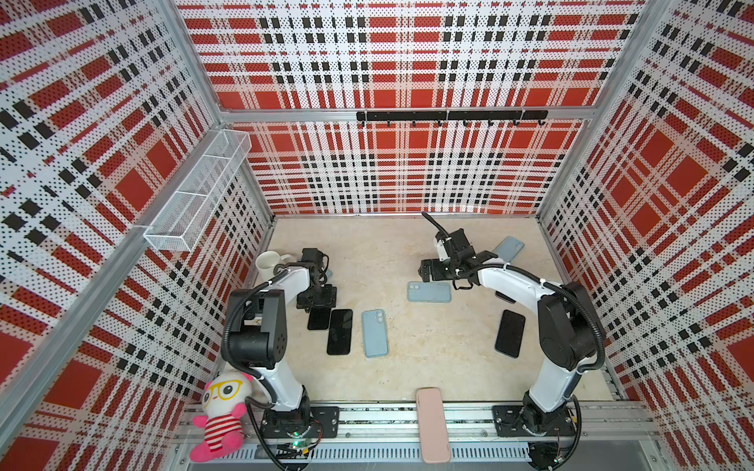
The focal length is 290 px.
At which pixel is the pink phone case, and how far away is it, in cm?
(432, 428), 72.4 cm
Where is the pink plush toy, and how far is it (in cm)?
(221, 423), 69.6 cm
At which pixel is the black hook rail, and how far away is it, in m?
(514, 116), 0.899 m
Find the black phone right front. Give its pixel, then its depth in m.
(506, 339), 0.904 m
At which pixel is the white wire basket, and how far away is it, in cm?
(176, 226), 69.5 cm
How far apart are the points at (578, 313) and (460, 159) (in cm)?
71.4
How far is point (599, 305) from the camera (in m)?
0.939
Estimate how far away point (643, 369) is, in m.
0.776
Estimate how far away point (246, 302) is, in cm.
53.3
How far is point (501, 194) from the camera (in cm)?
121.1
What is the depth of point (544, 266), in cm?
106.3
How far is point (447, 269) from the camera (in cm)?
80.1
